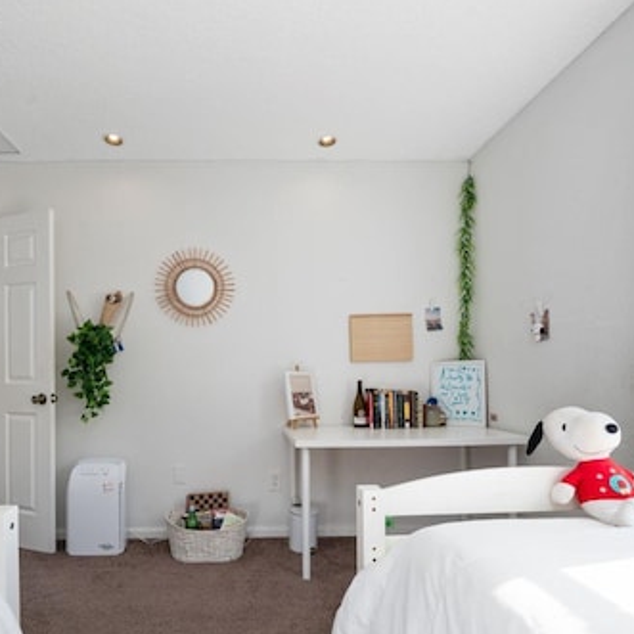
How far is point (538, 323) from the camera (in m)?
2.482
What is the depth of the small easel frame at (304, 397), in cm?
313.3
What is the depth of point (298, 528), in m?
2.958
